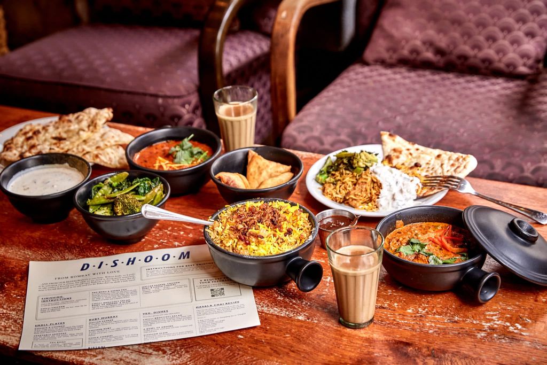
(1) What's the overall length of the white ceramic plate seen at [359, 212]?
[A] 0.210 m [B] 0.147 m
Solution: A
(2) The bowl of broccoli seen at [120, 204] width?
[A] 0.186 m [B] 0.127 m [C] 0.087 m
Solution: B
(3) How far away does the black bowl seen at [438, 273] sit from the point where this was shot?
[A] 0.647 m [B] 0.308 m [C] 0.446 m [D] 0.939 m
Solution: D
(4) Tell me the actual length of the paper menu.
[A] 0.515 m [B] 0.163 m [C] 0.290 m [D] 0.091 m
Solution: C
